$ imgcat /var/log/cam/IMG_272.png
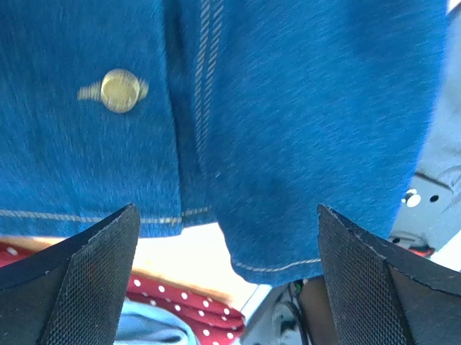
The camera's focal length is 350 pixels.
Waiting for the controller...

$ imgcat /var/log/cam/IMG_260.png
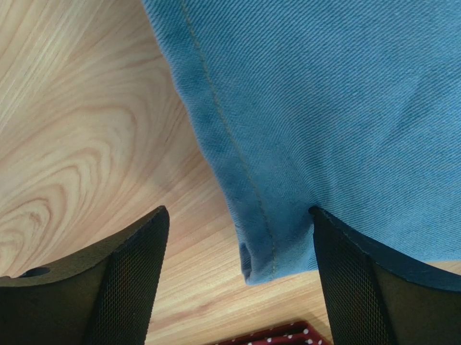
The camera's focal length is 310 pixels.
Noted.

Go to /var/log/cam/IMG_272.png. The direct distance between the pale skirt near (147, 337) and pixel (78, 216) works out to 91 millimeters.
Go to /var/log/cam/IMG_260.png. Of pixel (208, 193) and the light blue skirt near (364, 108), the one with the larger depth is pixel (208, 193).
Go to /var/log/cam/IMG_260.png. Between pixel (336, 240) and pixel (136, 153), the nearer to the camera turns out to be pixel (336, 240).
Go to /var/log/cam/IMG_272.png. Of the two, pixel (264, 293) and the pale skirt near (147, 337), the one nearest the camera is the pale skirt near (147, 337).
